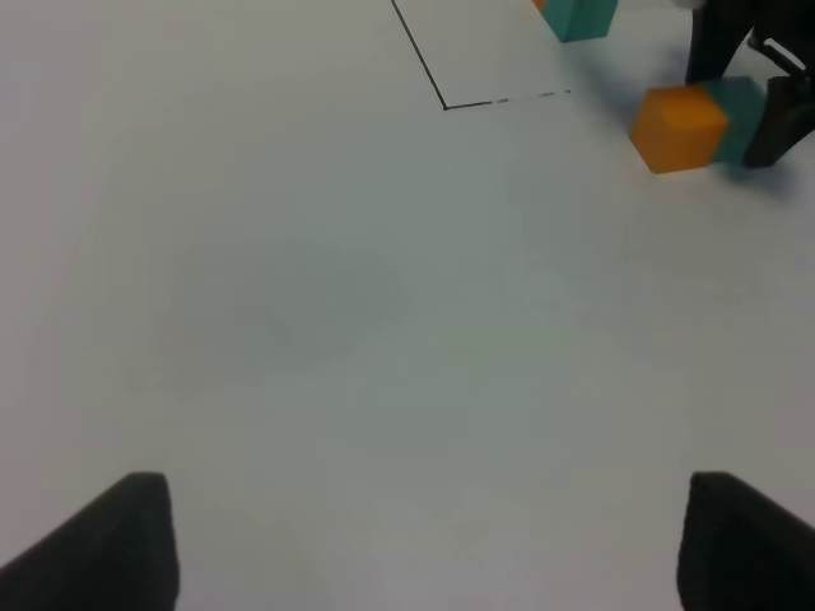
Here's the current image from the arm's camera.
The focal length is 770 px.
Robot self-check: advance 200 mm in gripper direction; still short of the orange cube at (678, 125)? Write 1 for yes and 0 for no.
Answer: 1
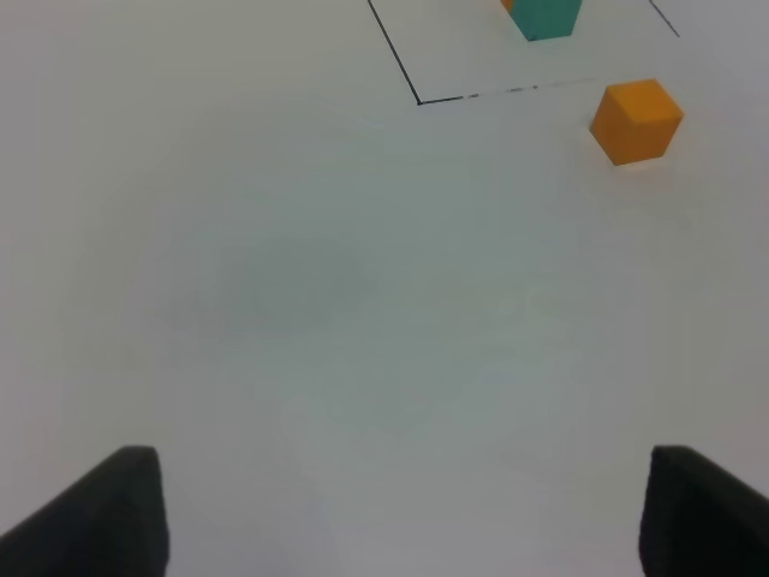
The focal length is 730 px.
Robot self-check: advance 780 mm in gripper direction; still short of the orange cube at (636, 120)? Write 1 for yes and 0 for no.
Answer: 0
